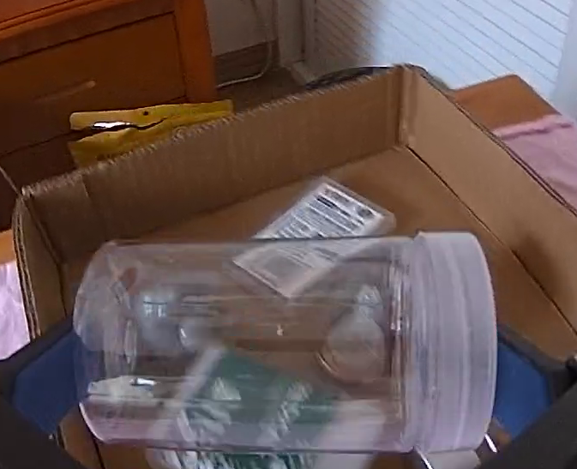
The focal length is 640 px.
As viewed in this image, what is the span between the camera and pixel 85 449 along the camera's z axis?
254mm

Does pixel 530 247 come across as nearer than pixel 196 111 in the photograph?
Yes

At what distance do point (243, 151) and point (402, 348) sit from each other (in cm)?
26.6

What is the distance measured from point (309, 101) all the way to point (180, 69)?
0.610 m

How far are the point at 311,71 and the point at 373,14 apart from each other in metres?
0.356

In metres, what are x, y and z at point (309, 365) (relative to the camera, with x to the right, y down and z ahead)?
(0.004, 0.026, 0.124)

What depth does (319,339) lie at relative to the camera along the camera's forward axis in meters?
0.125

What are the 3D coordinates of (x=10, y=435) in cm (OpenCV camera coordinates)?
(-3.6, 2.7, 7.5)

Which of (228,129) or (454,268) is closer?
(454,268)

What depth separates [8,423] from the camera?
0.078 m

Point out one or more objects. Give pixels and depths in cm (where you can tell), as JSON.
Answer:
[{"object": "cardboard box", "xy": [471, 144], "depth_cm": 34.9}, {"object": "clear plastic jar", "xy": [282, 343]}]

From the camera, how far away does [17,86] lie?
813 millimetres

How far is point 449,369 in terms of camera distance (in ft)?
0.395

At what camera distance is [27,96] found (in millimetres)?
833

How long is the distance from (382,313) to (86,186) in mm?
254

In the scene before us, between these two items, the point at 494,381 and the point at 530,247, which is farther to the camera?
the point at 530,247

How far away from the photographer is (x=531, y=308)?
0.321m

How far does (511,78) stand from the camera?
500mm
